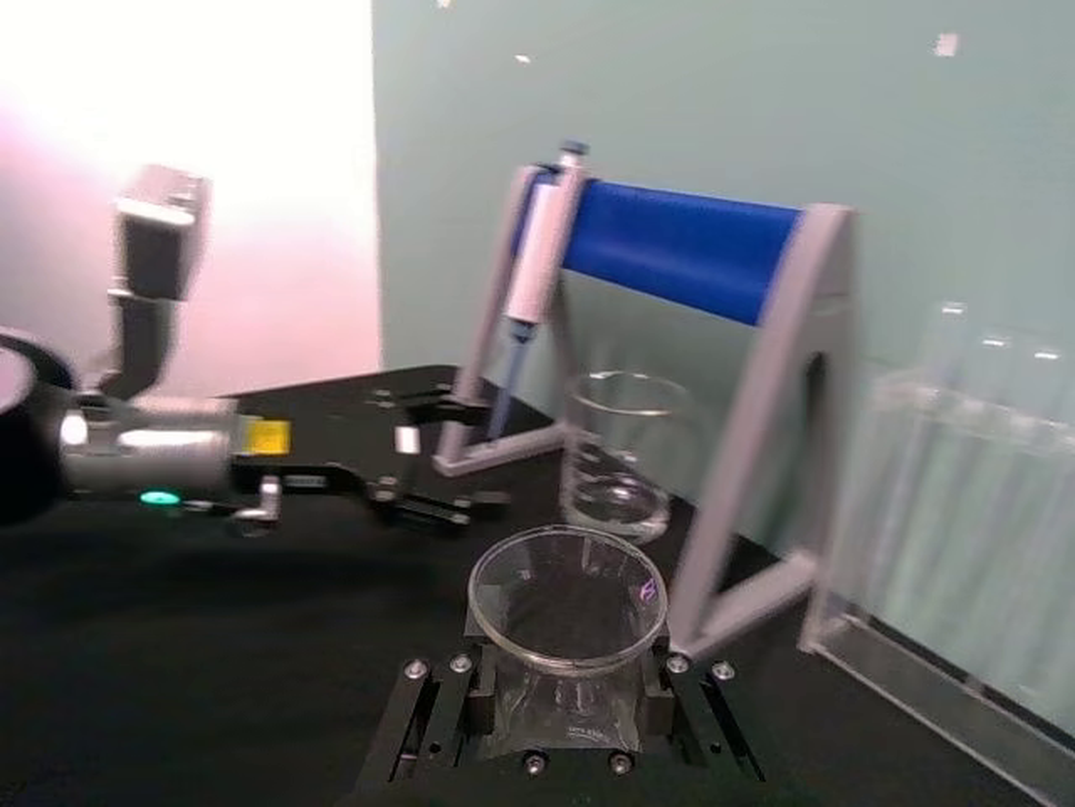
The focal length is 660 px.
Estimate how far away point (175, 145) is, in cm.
84.3
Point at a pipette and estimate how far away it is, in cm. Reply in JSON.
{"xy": [546, 234], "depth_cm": 49.0}
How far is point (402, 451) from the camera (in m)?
0.371
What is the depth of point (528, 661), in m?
0.145
